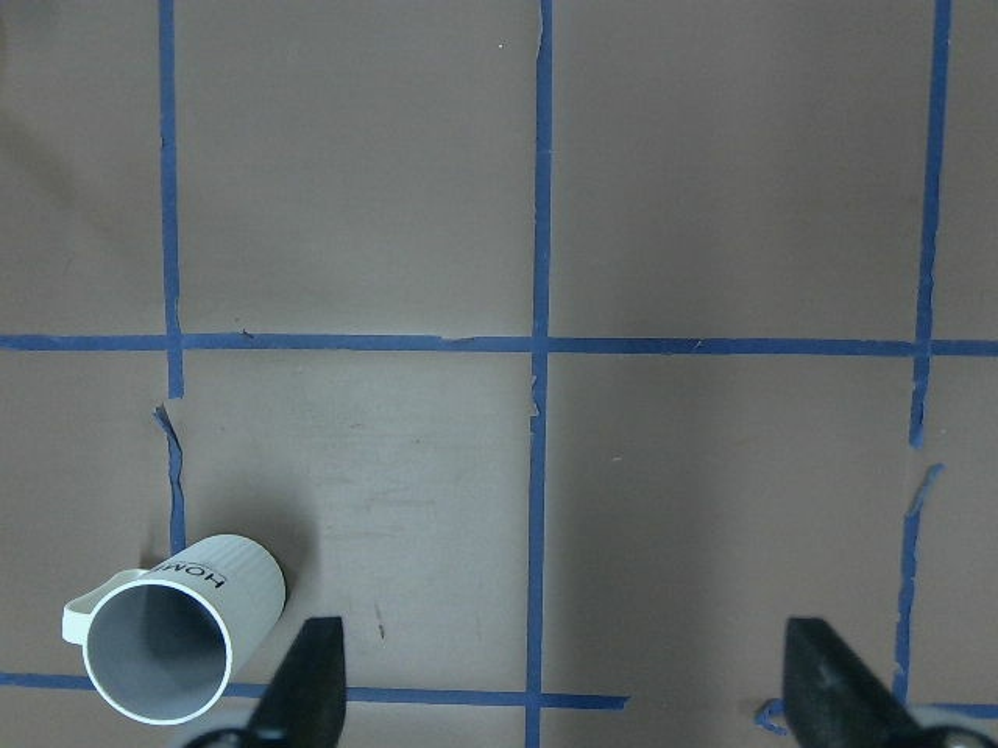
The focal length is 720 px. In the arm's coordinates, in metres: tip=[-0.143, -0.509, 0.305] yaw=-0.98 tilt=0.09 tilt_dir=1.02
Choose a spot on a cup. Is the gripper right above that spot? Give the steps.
Cup: pixel (164, 635)
Where the gripper would land: (544, 447)
Gap right in the picture ≈ -0.236 m
Gap up in the picture ≈ -0.106 m
Picture right, in the arm's axes = (cos(yaw), sin(yaw)) = (cos(-0.98), sin(-0.98)) = (0.557, -0.830)
Picture up, in the arm's axes = (-sin(yaw), cos(yaw)) = (0.830, 0.557)
Move = gap right · picture right + gap up · picture up = -0.236 · (0.557, -0.830) + (-0.106) · (0.830, 0.557) = (-0.219, 0.137) m
Target = tip + move = (-0.143, -0.509) + (-0.219, 0.137) = (-0.362, -0.372) m
Distance to move = √((-0.219)² + 0.137²) = 0.258 m
Lined up (within 0.02 m)? 0.258 ≥ 0.02, so no
